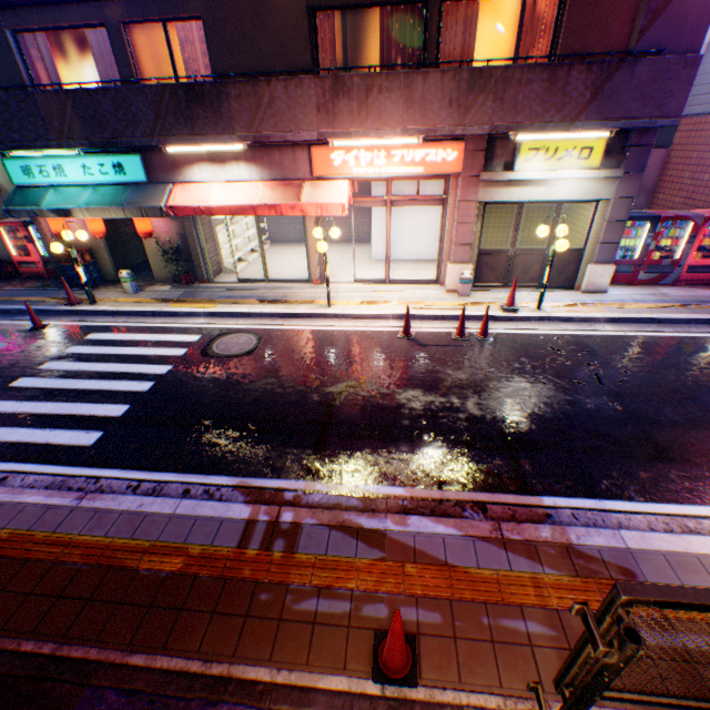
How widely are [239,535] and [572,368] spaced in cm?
717

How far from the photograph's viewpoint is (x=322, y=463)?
555cm

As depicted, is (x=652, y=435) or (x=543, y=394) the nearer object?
(x=652, y=435)

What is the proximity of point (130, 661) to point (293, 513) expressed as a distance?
6.52ft

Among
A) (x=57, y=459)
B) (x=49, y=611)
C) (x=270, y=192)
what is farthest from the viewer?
(x=270, y=192)

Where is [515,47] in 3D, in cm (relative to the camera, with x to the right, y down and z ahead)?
(400, -768, 885)

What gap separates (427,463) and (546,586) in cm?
211

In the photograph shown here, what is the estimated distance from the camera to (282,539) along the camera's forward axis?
427cm

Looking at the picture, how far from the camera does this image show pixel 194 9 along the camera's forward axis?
339 inches

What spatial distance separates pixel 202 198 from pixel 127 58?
12.1 feet

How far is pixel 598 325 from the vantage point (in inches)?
365

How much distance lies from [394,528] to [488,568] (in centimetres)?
111

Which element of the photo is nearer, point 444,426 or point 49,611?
point 49,611

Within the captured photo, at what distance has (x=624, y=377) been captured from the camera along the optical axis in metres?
7.28

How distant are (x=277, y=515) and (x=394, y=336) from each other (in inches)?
220

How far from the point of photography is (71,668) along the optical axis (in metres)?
3.24

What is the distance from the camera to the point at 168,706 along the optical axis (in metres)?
2.96

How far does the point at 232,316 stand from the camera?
1040 centimetres

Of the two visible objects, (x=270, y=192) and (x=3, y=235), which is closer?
(x=270, y=192)

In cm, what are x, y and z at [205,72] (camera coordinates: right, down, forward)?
(-400, -756, 951)

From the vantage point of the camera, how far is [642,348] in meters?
8.23

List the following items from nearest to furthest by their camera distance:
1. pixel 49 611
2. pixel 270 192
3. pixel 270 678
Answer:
1. pixel 270 678
2. pixel 49 611
3. pixel 270 192

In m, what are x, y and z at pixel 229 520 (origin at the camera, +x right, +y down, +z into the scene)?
(-1.60, 2.10, 4.50)
